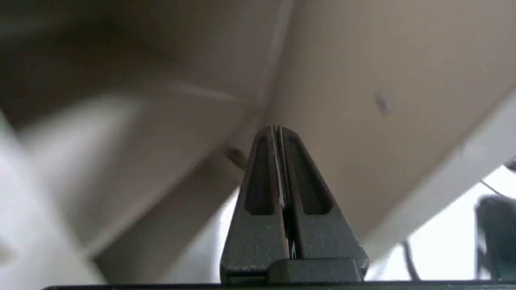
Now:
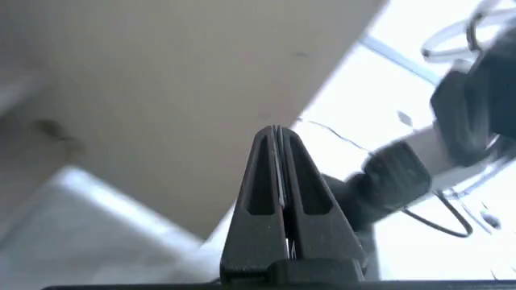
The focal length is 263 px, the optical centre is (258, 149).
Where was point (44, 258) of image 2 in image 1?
[213, 275]
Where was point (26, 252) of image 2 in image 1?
[200, 267]
